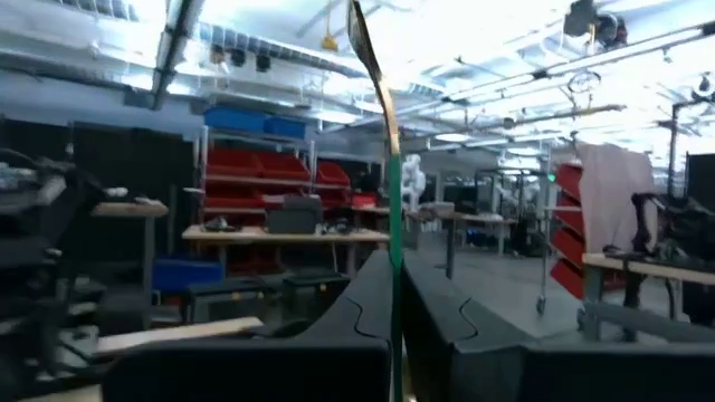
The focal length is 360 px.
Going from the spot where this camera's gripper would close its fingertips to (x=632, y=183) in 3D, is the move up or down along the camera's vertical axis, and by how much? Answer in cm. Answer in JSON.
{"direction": "up", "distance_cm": 19.4}

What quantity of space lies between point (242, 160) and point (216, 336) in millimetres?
3293

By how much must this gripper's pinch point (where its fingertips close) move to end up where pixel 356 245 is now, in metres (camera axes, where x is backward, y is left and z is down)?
(-3.482, 0.038, 0.406)

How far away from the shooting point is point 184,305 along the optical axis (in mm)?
2218

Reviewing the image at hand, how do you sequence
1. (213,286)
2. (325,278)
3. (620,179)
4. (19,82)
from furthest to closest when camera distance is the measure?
(19,82) > (620,179) > (325,278) > (213,286)

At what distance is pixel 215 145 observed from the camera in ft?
12.207

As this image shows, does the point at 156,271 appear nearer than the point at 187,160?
Yes

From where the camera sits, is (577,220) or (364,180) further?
(364,180)

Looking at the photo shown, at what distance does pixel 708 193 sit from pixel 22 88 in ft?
21.963

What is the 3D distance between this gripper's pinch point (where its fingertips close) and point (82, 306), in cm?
46.4

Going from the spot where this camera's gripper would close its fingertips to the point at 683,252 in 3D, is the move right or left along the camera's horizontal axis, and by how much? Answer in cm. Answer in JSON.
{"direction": "right", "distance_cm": 206.4}

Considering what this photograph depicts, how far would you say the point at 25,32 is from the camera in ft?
11.030

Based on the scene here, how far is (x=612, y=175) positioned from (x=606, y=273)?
140.5 cm

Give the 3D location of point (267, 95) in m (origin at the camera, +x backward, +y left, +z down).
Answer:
(-4.627, 1.187, -1.379)

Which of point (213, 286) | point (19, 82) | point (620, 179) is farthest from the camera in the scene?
point (19, 82)

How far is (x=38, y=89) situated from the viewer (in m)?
3.842

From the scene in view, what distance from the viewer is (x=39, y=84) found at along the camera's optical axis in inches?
151.79

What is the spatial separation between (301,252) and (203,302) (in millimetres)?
1411

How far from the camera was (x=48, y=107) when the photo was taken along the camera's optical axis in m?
3.835

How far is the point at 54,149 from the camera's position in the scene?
130.78 inches

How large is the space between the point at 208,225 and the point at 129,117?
6.765 feet

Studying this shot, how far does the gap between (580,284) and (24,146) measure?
5268 mm

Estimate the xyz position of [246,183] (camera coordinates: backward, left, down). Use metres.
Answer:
(-3.690, 1.163, -0.193)

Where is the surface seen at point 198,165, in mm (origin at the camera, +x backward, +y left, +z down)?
(-3697, 1664, -378)

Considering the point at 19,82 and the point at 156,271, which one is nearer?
the point at 156,271

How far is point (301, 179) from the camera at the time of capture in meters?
4.013

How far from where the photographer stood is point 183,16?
109.14 inches
